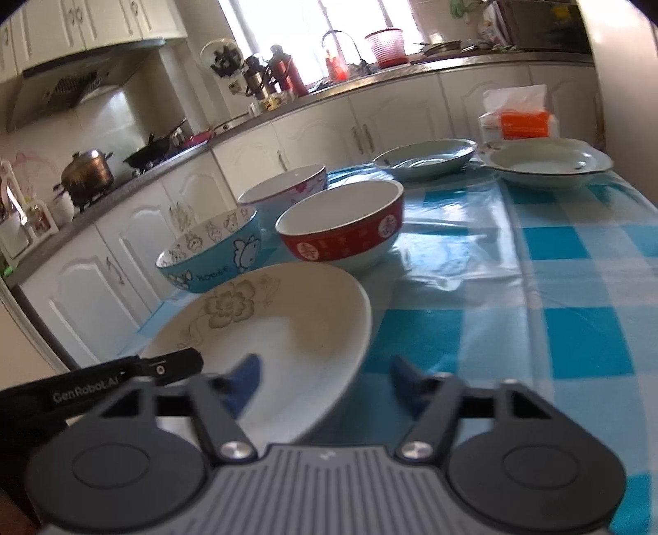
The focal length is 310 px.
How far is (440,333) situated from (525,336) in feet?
0.172

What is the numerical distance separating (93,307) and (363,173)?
1.026 m

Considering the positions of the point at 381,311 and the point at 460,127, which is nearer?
the point at 381,311

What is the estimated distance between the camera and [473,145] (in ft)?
1.295

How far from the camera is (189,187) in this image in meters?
1.315

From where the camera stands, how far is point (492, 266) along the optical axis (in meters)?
0.206

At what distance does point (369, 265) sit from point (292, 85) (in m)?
1.609

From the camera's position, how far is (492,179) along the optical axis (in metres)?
0.319

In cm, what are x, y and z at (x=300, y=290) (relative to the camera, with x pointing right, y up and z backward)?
(-1.8, -0.1, -19.5)

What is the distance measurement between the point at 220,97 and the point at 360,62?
0.932 m

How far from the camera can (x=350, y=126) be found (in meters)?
1.179

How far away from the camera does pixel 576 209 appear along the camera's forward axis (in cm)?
21.6

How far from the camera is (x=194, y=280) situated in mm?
257

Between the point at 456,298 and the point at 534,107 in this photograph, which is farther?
the point at 534,107

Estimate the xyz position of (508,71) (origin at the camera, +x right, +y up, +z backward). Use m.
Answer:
(0.694, 0.838, -0.808)

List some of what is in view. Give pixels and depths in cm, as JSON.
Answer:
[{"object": "orange label", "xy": [522, 119], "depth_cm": 34.7}, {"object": "blue bowl", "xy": [209, 255], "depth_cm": 24.6}, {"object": "red bowl", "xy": [341, 230], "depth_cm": 21.2}]

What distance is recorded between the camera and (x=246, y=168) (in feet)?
4.766

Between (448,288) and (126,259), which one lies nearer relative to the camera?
(448,288)
